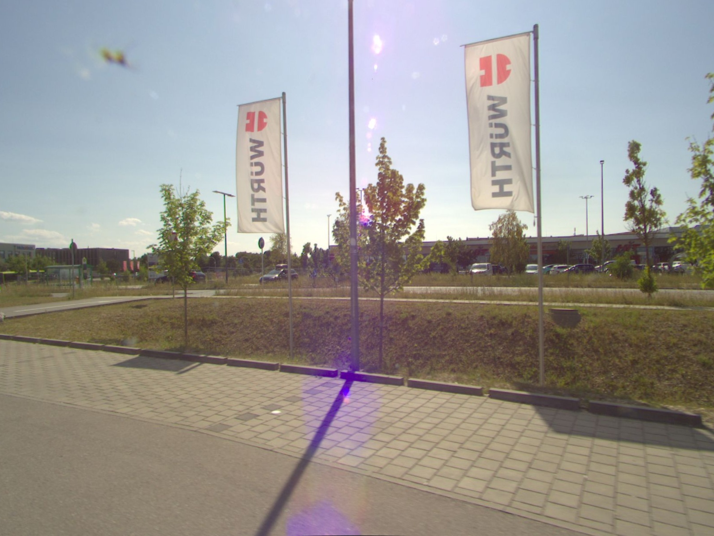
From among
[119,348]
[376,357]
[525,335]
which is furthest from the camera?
[376,357]

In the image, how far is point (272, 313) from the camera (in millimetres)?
15949

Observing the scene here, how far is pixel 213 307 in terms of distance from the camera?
17238 millimetres

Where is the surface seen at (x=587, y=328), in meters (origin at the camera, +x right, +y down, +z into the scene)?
(5.86, 1.49, 11.17)

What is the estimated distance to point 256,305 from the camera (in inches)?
666

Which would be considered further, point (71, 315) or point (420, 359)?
point (71, 315)

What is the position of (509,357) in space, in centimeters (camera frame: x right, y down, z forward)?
(387, 219, 1114)

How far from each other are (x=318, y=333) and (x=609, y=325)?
8.40 m

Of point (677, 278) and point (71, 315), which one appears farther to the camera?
point (677, 278)

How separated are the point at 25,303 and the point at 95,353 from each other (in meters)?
14.4

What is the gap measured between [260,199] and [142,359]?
649 centimetres

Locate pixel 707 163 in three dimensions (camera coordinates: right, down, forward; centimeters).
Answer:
(617, -177, 783)

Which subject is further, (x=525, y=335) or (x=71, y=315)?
(x=71, y=315)

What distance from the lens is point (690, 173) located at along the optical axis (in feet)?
26.6

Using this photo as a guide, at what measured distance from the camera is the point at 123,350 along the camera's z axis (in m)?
8.64

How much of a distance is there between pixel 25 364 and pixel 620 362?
12.2 meters

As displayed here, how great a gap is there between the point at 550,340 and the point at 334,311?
23.0 ft

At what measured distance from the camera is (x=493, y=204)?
10361 millimetres

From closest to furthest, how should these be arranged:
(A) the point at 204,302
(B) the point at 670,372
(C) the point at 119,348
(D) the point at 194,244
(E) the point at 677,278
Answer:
(C) the point at 119,348
(B) the point at 670,372
(D) the point at 194,244
(A) the point at 204,302
(E) the point at 677,278

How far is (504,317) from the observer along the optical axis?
1227 cm

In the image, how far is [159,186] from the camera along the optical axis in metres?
13.4

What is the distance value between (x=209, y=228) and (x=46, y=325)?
17.8ft

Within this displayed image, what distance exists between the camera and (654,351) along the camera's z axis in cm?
1018
